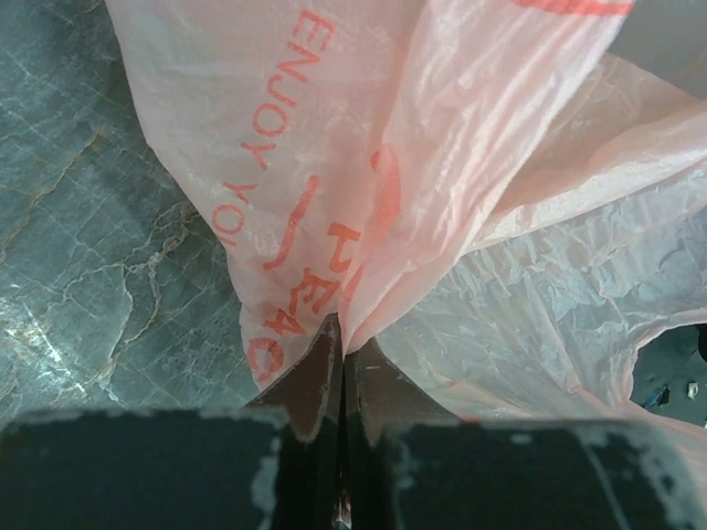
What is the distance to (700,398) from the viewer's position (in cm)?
29.4

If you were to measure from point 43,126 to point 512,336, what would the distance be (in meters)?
0.181

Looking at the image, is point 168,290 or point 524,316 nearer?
point 168,290

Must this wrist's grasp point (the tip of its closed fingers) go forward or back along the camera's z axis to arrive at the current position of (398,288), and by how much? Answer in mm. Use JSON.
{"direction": "back", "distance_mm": 37}

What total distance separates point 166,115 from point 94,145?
4.5cm

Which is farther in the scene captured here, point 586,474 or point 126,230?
point 126,230

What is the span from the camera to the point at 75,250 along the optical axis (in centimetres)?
15.1

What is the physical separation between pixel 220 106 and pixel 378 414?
0.085 meters

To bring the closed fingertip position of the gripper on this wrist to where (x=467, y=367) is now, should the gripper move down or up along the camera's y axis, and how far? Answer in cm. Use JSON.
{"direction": "down", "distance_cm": 2.2}

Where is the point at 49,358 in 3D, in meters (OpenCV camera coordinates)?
(-0.096, 0.030, 0.150)

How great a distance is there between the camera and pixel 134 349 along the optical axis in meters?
0.160

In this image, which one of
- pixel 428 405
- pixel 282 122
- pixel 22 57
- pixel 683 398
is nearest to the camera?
pixel 428 405

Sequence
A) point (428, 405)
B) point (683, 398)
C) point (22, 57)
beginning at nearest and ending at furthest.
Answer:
1. point (428, 405)
2. point (22, 57)
3. point (683, 398)

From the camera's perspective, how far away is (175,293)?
164 mm

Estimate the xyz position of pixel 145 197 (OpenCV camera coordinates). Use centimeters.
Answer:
(-6.9, -2.2, 15.8)

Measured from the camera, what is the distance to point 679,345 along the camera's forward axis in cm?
28.1

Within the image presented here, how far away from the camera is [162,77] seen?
4.65 inches

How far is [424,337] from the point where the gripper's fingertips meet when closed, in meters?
0.049

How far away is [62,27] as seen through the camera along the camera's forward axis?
144 mm

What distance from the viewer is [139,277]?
15.9 cm

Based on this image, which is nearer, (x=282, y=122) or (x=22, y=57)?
(x=282, y=122)

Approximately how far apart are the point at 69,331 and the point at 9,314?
17 millimetres

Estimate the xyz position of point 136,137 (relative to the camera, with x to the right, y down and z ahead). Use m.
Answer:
(-0.071, -0.042, 0.155)

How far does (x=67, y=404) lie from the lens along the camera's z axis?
0.502 ft

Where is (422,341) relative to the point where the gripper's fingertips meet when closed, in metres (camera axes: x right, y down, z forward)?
(0.029, 0.011, 0.037)

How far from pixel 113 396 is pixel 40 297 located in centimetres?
4.0
